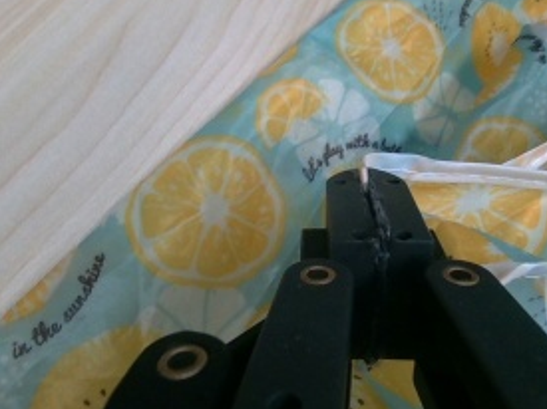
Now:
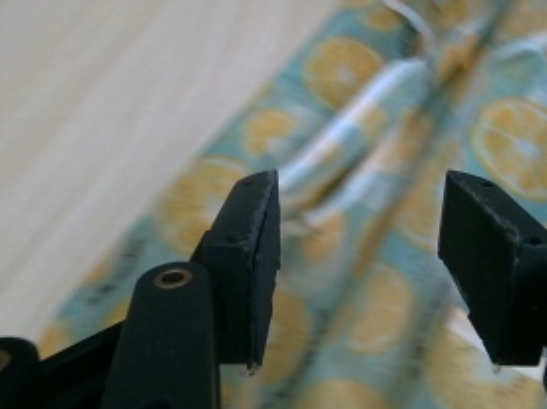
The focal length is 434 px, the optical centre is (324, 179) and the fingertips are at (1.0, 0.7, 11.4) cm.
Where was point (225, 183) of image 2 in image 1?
[229, 177]
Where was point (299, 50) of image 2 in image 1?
[332, 10]
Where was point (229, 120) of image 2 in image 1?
[237, 90]
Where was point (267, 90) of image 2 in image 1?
[290, 53]
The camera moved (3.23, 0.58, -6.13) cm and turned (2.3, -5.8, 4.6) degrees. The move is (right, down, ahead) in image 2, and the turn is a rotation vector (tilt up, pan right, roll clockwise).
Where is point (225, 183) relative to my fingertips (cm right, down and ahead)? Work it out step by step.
Match in image 1: (229, 177)
Lens distortion: small
With the camera's turn undone = (229, 177) rotated by (-2.3, 5.8, -4.6) degrees = (275, 200)
Parallax in x = 275 - 225 = 50 px
Pixels from centre = 275 - 324 = -49 px
Depth = (focal length * move right - pixels from centre * move ahead) / parallax = (434 * 3.23 - (-49) * (-6.13)) / 50 = (1401.82 - 300.37) / 50 = 1101.45 / 50 = 22.0 cm
Right of the camera = (x - centre x) * depth / focal length = (225 - 324) * 22.0 / 434 = -5.0 cm
Down from the camera = (y - centre y) * depth / focal length = (183 - 179) * 22.0 / 434 = 0.2 cm
From the fingertips = (right, down, depth) - fingertips = (-5.0, 0.2, 22.0) - (1.0, 0.7, 11.4) = (-6.0, -0.5, 10.6) cm
Between the fingers? no
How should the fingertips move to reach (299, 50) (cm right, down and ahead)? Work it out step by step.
Match in image 1: (332, 10)
Lens distortion: small
With the camera's turn undone = (332, 10) rotated by (-2.3, 5.8, -4.6) degrees = (363, 27)
Parallax in x = 363 - 299 = 64 px
Pixels from centre = 363 - 324 = 39 px
Depth = (focal length * move right - pixels from centre * move ahead) / parallax = (434 * 3.23 - 39 * (-6.13)) / 64 = (1401.82 - (-239.07)) / 64 = 1640.89 / 64 = 25.6 cm
Right of the camera = (x - centre x) * depth / focal length = (299 - 324) * 25.6 / 434 = -1.5 cm
Down from the camera = (y - centre y) * depth / focal length = (50 - 179) * 25.6 / 434 = -7.6 cm
From the fingertips = (right, down, depth) - fingertips = (-1.5, -7.6, 25.6) - (1.0, 0.7, 11.4) = (-2.5, -8.3, 14.2) cm
Between the fingers? no
